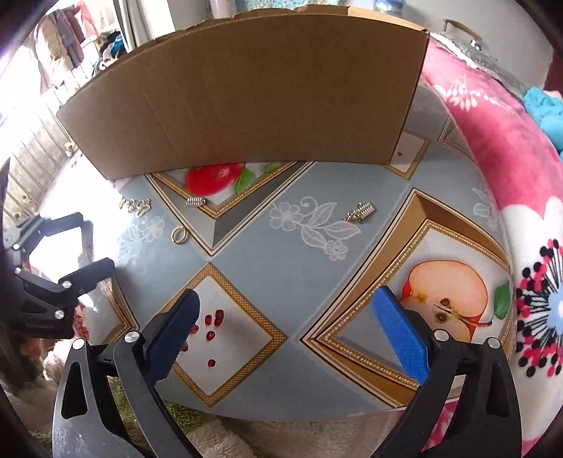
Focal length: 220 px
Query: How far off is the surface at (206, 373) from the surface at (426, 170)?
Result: About 8.1 inches, straight-line.
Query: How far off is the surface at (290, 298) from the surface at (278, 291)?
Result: About 0.3 inches, straight-line.
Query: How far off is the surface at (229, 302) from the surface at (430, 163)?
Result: About 7.1 inches, straight-line.
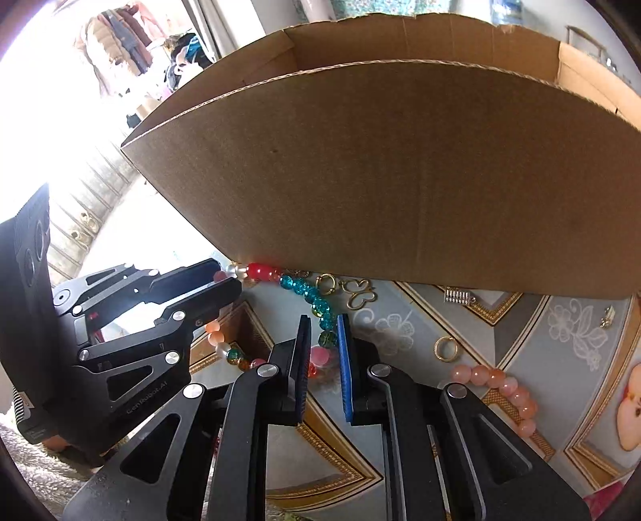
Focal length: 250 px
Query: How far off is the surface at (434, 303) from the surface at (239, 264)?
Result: About 5.0 inches, straight-line.
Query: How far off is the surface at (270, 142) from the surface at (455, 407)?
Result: About 4.0 inches, straight-line.
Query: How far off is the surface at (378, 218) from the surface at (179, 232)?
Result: About 7.9 inches, straight-line.
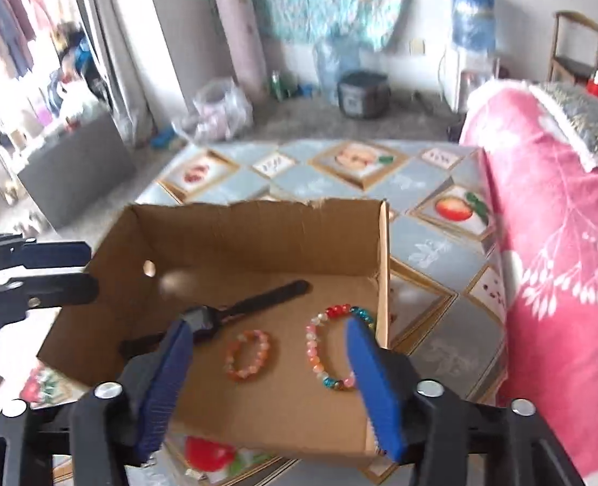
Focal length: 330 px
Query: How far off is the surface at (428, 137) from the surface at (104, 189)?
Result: About 62.0 inches, straight-line.
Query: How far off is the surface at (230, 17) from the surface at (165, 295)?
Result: About 68.0 inches, straight-line.
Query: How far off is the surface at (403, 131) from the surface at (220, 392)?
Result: About 58.5 inches, straight-line.
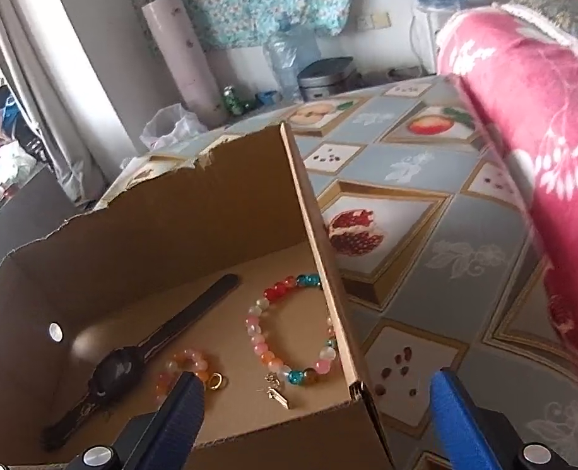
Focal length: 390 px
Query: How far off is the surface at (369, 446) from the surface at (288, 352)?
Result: About 5.7 inches, straight-line.
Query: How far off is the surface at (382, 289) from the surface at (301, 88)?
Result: About 60.8 inches, straight-line.
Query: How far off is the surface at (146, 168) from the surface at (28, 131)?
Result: About 57.8 inches, straight-line.
